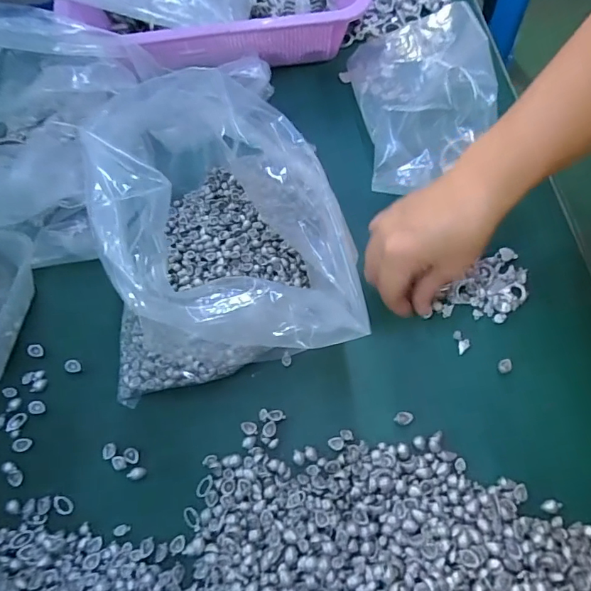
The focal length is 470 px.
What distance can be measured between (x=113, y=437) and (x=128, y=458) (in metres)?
0.024

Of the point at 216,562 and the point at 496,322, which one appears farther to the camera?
the point at 496,322

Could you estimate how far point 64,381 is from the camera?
406 millimetres

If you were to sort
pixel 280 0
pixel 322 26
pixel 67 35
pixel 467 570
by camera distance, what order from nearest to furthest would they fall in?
pixel 467 570 < pixel 67 35 < pixel 322 26 < pixel 280 0

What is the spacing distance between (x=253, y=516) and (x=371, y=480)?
0.308 ft

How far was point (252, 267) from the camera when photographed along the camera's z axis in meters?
0.408

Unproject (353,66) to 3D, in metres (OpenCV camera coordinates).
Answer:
(0.062, -0.247, 0.505)

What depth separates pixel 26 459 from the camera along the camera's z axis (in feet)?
1.248

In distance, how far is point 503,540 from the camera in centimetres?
33.6

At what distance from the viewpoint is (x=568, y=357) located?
397 millimetres

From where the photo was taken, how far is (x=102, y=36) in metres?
0.411

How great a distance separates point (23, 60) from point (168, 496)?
1.296ft

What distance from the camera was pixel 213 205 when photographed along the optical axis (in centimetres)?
43.5

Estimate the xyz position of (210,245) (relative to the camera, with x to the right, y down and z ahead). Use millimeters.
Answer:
(-76, -45, 417)

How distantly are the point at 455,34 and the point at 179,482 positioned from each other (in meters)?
0.454

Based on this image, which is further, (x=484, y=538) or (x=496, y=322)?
(x=496, y=322)

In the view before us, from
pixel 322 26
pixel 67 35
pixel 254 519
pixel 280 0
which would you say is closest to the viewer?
pixel 254 519

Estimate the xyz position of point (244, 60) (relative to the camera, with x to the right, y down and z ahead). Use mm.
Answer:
(-51, -231, 460)

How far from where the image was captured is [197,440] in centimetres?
38.7

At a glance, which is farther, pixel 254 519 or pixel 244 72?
pixel 244 72

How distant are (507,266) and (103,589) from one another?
0.415 m

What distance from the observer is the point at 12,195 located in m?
0.393

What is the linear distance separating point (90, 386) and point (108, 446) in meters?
0.056
